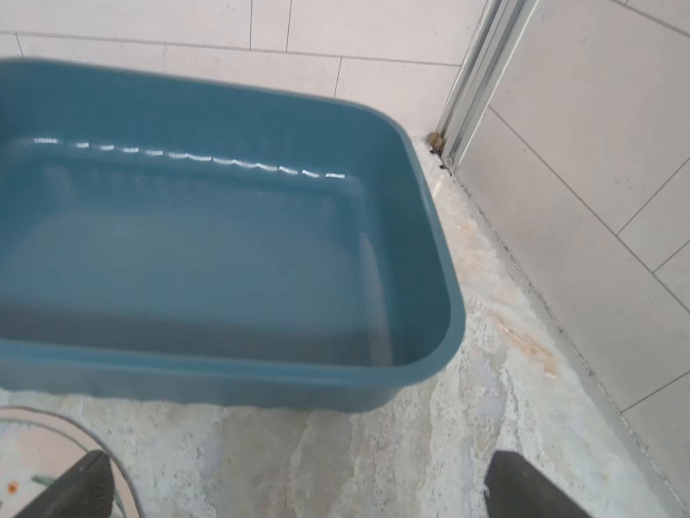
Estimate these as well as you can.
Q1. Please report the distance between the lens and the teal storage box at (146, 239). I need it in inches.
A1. About 11.1 inches.

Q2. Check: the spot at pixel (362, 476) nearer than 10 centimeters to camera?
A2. No.

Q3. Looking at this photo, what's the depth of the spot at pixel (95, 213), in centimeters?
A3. Close to 28.4 centimeters.

